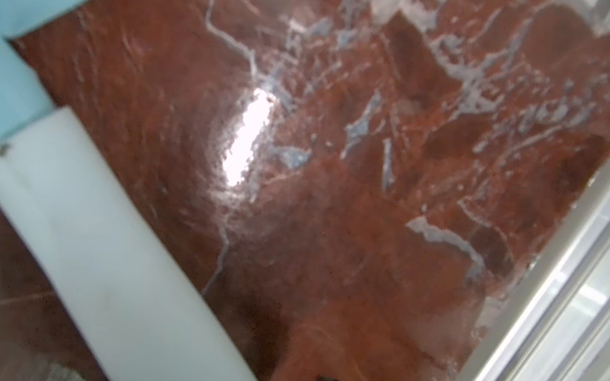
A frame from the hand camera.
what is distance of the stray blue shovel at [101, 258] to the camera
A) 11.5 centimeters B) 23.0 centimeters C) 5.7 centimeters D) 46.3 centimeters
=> C)
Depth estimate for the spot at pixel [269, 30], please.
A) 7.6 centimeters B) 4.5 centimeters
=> A)
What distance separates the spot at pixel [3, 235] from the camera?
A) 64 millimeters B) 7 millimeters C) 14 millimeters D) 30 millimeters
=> A)
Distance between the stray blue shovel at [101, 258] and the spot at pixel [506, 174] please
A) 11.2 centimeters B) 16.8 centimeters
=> A)
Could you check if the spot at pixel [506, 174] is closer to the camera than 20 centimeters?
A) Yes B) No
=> A)
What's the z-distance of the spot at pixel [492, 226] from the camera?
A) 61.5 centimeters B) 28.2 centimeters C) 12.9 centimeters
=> C)
